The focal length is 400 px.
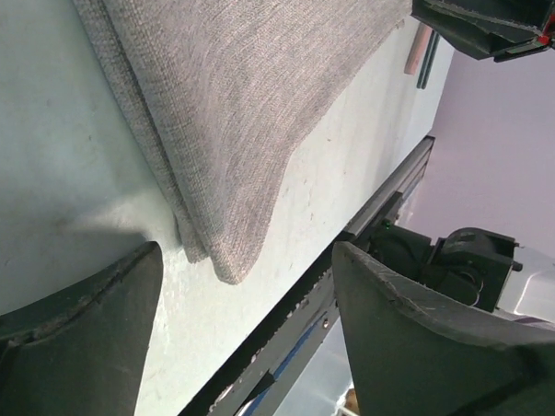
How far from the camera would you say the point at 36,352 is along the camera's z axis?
6.5cm

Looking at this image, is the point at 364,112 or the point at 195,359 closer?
the point at 195,359

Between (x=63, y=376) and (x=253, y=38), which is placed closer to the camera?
(x=63, y=376)

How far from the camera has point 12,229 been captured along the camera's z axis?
9.6cm

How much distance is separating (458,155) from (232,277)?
64.4cm

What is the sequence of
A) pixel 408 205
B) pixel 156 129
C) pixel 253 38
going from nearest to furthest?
pixel 156 129, pixel 253 38, pixel 408 205

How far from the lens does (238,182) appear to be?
0.576 feet

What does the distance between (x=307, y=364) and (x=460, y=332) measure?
15.65 inches

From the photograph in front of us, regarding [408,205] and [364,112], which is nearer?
[364,112]

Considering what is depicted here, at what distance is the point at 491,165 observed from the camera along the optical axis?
69.7 centimetres

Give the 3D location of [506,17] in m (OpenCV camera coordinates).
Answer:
(0.156, -0.130, 0.281)

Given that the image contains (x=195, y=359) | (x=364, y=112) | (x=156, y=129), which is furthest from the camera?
(x=364, y=112)

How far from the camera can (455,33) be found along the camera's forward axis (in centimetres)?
30.8

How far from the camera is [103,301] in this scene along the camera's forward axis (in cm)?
9.6

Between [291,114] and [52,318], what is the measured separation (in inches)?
6.21

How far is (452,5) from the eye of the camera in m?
0.28

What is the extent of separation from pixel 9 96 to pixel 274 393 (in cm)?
33.8

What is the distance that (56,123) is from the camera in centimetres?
9.8

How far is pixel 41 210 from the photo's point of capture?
0.334 ft

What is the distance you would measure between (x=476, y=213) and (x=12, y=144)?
0.78 meters

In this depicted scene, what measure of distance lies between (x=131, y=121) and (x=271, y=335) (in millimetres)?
229

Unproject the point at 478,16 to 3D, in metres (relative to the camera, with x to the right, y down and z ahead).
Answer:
(0.136, -0.131, 0.279)

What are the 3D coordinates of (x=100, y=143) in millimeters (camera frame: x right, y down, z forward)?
(-52, -19, 111)
